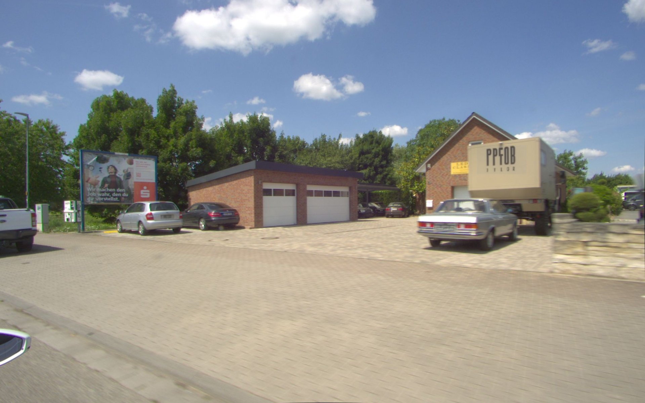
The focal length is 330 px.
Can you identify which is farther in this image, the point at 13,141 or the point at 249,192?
the point at 13,141

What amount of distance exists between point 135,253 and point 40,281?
9.47 feet

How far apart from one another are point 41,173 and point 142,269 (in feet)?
94.0

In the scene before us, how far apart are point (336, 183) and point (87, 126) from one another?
19591 millimetres

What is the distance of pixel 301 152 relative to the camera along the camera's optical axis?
37549mm

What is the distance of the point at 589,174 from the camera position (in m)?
60.1

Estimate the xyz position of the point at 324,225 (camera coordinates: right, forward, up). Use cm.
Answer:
(8, 1943, -102)

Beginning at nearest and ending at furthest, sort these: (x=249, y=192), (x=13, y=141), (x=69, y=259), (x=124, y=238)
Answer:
(x=69, y=259) < (x=124, y=238) < (x=249, y=192) < (x=13, y=141)

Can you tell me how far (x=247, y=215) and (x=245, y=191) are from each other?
48.9 inches

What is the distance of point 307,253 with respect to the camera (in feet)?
28.9

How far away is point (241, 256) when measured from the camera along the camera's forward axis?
8.71 metres

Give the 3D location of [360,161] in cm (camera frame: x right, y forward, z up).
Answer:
(477, 4193, 566)

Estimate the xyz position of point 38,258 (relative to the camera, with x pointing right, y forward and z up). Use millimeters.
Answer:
(-7970, 9253, -1372)

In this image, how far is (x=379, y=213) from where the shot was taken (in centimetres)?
3251

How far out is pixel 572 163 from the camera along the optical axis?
60.6m

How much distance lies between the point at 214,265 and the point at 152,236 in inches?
302

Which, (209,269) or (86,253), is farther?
(86,253)

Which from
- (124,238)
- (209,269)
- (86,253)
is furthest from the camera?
(124,238)

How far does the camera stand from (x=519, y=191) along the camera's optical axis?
11646 mm

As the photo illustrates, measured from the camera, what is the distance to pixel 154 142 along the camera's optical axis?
22085mm

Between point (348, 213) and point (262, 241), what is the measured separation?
1250cm

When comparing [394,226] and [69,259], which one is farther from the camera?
[394,226]

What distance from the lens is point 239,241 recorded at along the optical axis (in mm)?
11868
